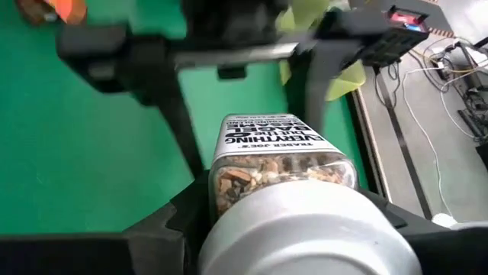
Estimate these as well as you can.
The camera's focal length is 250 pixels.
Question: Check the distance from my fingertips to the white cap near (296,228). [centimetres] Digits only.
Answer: 5.3

